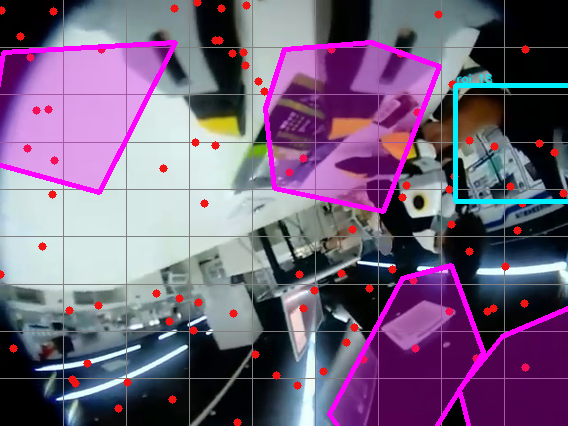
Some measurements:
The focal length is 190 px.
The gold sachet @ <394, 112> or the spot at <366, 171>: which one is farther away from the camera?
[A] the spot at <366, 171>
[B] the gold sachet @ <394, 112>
[A] the spot at <366, 171>
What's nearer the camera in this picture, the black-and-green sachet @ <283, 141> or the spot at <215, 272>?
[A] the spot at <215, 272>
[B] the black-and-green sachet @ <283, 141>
[B] the black-and-green sachet @ <283, 141>
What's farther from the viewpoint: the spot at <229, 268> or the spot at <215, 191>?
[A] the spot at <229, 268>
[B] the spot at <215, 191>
[A] the spot at <229, 268>
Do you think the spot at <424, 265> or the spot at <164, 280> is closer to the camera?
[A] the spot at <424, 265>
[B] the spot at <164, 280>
[B] the spot at <164, 280>
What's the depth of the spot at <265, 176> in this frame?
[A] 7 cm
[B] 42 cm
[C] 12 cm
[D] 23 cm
[D] 23 cm
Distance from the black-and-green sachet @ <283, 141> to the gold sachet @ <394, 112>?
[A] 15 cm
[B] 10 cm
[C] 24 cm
[A] 15 cm
